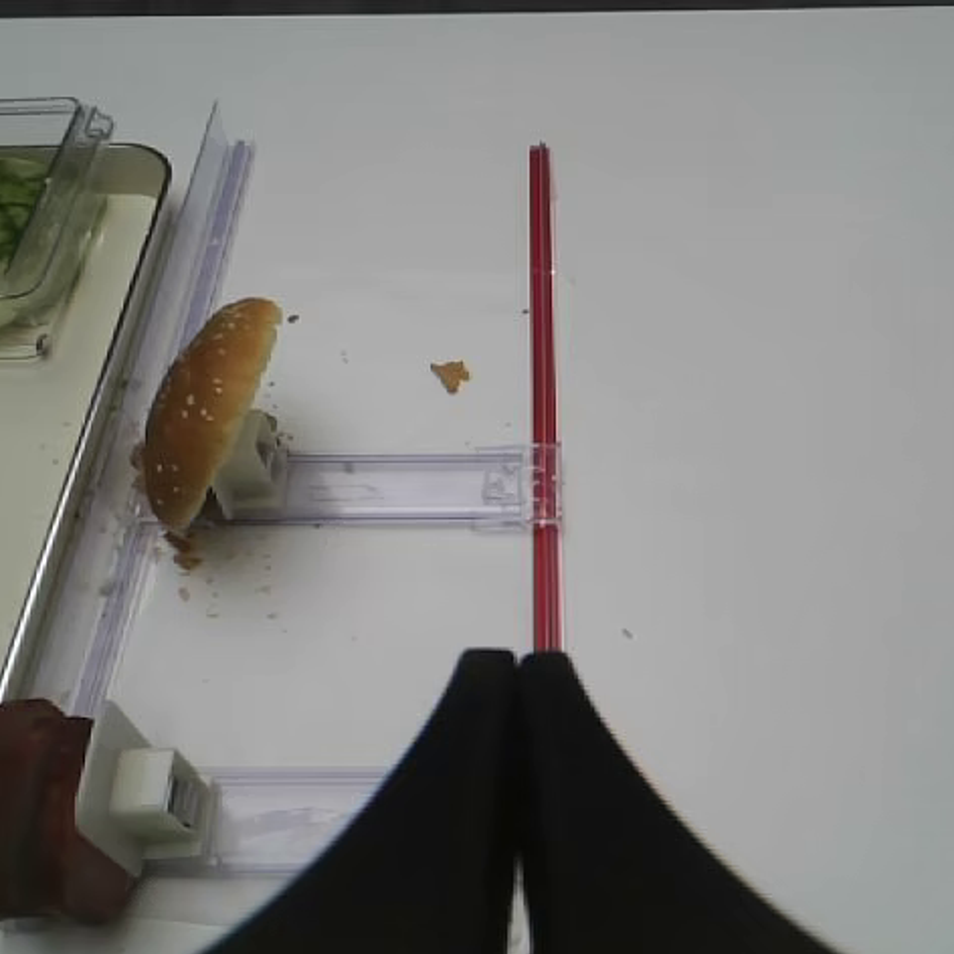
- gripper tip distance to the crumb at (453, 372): 337 millimeters
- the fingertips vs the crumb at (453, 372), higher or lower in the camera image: Lower
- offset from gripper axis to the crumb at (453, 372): Left: 27 millimeters and down: 56 millimeters
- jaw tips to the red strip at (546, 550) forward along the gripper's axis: 250 millimeters
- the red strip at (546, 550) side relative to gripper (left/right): Right
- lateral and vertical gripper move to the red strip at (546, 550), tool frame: Right: 13 millimeters and down: 105 millimeters
